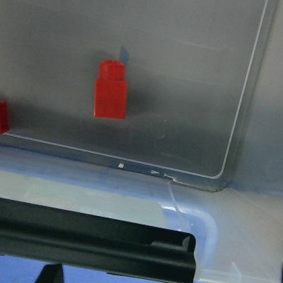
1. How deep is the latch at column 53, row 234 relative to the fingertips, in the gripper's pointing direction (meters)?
It's 0.063 meters.
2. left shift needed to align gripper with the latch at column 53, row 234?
yes
